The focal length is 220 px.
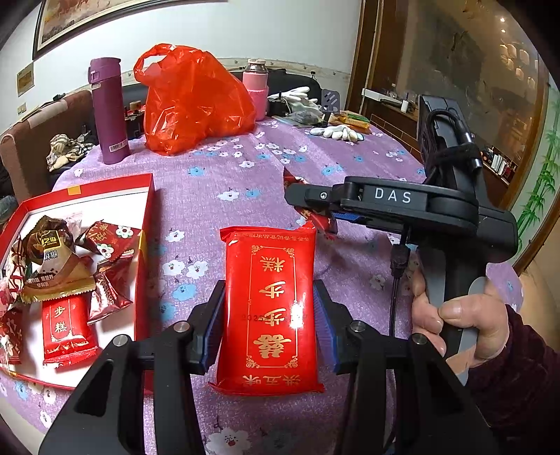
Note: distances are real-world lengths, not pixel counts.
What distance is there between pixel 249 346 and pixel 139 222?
0.653ft

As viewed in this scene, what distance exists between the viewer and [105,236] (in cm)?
16.7

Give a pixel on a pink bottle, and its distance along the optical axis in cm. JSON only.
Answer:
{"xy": [257, 88], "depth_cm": 49.3}

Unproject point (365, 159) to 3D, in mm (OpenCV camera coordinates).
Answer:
(212, -154, 427)

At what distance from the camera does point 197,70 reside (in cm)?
30.4

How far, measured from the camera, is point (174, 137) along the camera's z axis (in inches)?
13.70

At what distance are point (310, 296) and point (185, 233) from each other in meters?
0.162

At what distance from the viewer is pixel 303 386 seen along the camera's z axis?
0.082 m

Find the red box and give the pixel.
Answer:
(144, 210)

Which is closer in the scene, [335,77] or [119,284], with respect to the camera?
[119,284]

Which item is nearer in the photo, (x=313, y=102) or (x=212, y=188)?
(x=212, y=188)

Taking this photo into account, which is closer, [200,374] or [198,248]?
[200,374]

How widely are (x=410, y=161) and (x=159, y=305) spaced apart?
590mm

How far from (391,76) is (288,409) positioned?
6.122 feet

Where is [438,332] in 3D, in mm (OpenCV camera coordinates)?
(115, 70, 101)

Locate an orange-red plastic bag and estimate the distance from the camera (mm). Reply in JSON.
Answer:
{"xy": [193, 102], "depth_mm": 344}

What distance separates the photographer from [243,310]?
3.95 inches

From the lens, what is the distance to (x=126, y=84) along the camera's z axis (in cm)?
117.0

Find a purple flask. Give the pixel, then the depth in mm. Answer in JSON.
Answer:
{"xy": [107, 109], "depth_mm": 265}

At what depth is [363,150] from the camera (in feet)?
1.530

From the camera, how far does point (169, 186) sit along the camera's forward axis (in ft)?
0.930
